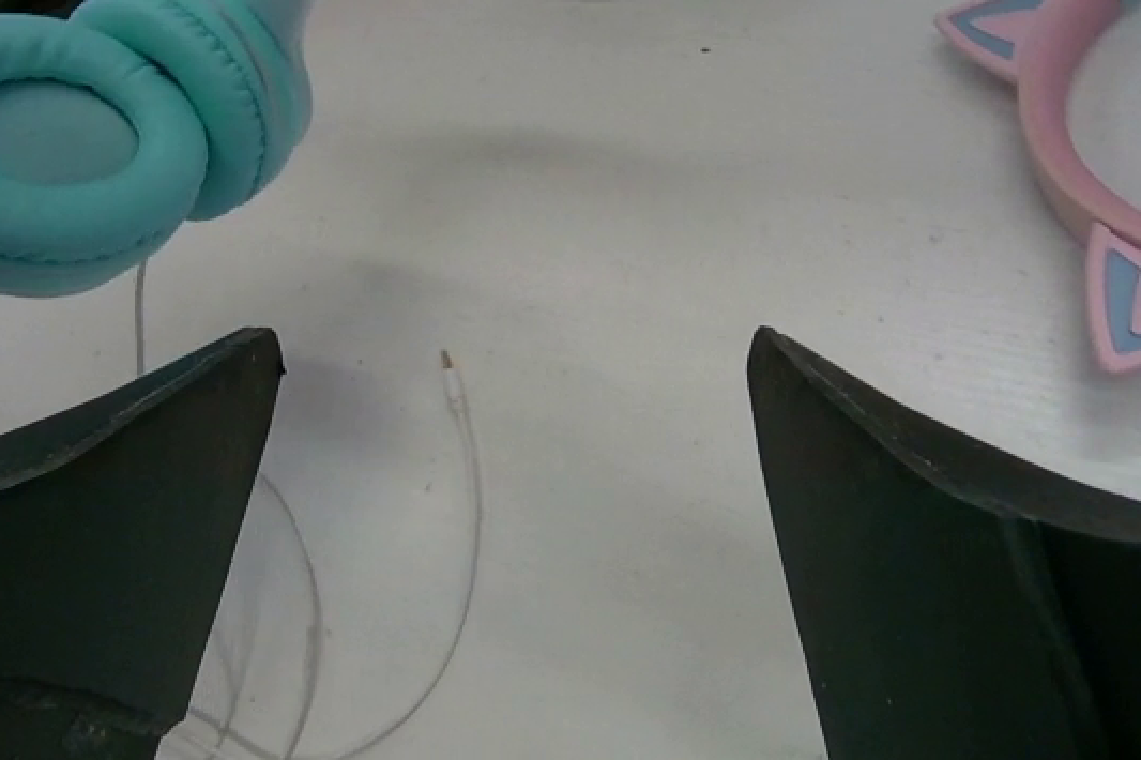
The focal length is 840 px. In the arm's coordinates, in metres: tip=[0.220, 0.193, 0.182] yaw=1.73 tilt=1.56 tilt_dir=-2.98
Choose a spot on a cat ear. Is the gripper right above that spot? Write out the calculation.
Cat ear: pixel (985, 28)
Spot straight below the gripper: (737, 606)
Gap right in the picture: about 0.133 m
Gap up in the picture: about 0.194 m
Picture right, in the arm's axes = (cos(yaw), sin(yaw)) = (cos(1.73), sin(1.73)) = (-0.159, 0.987)
Picture up, in the arm's axes = (-sin(yaw), cos(yaw)) = (-0.987, -0.159)
Move = gap right * picture right + gap up * picture up = 0.133 * (-0.159, 0.987) + 0.194 * (-0.987, -0.159) = (-0.213, 0.100) m
Target = tip + move = (0.220, 0.193) + (-0.213, 0.100) = (0.007, 0.293) m
Distance to move = sqrt((-0.213)^2 + 0.100^2) = 0.235 m
Lined up (within 0.02 m)? 0.235 >= 0.02, so no
